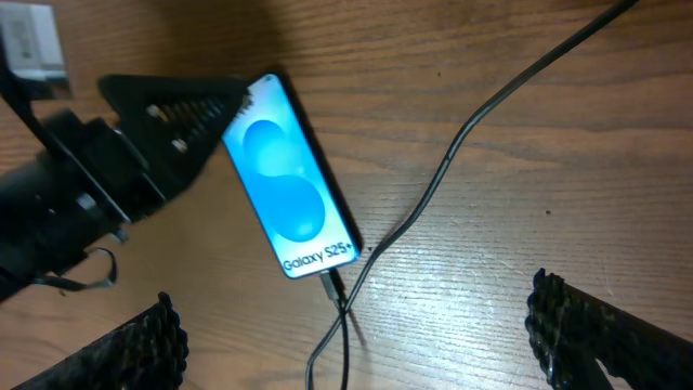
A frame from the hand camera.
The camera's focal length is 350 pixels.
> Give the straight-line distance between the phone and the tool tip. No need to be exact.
My estimate: 19 cm.
